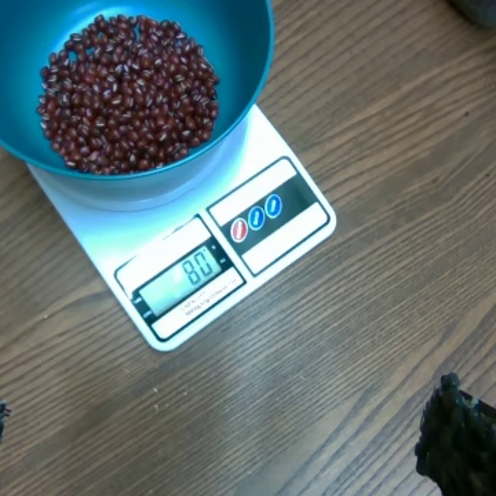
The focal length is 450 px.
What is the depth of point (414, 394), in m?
0.304
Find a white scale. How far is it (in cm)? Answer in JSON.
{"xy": [188, 243], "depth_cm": 29.4}
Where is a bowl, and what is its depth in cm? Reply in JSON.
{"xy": [4, 33], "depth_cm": 26.2}
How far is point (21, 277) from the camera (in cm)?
30.4
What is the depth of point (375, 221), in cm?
32.6
